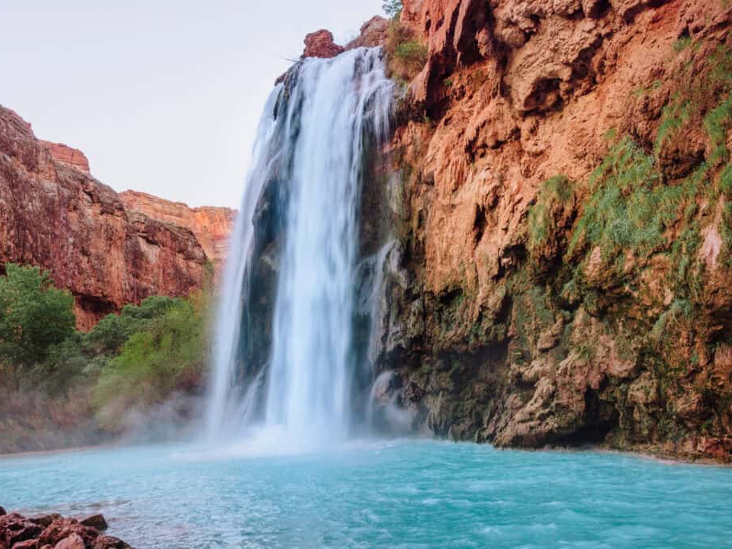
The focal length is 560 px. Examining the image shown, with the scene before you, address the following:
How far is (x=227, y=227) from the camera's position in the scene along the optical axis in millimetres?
74985

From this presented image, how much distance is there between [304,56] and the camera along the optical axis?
27168mm

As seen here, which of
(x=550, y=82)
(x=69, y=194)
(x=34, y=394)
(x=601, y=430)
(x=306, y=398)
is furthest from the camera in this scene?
(x=69, y=194)

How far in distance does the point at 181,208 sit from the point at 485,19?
65481mm

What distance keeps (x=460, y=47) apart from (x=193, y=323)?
17.1 meters

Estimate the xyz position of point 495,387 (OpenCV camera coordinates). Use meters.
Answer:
(2.95, 2.57, 12.78)

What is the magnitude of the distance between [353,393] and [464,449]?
16.9 feet

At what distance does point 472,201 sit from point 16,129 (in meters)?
31.6

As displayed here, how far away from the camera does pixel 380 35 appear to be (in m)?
25.1

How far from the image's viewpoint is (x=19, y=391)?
2188cm

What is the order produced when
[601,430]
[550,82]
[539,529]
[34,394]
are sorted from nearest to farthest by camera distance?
[539,529] < [601,430] < [550,82] < [34,394]

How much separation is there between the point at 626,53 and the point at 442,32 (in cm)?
566

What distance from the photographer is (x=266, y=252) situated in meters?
19.3

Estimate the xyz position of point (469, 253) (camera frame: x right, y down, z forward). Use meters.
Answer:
(2.46, -0.50, 13.31)

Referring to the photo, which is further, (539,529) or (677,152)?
(677,152)

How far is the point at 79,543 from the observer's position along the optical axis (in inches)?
159

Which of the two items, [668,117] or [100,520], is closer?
[100,520]

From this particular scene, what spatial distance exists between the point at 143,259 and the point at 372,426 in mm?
31548

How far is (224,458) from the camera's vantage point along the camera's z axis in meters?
12.4

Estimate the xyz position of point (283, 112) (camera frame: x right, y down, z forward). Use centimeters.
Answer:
(-316, -619, 2124)

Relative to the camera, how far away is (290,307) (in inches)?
693

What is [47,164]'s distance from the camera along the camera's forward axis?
35446 millimetres

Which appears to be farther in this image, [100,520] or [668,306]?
[668,306]
